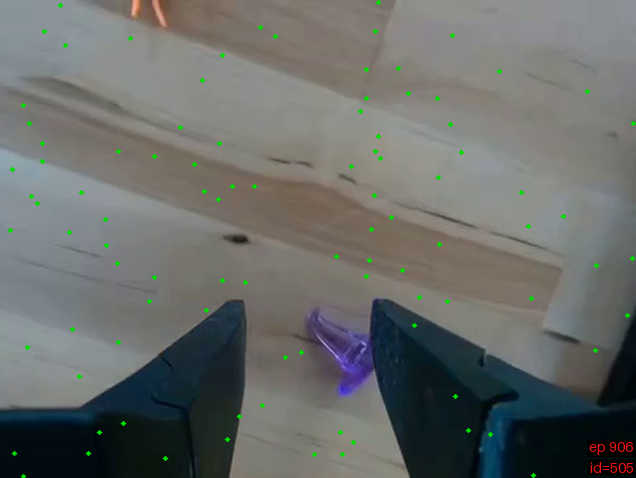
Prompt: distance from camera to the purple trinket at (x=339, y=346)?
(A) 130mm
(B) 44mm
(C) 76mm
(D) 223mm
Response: (A) 130mm

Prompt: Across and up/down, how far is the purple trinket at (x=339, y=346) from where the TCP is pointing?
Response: Right 9mm, down 19mm

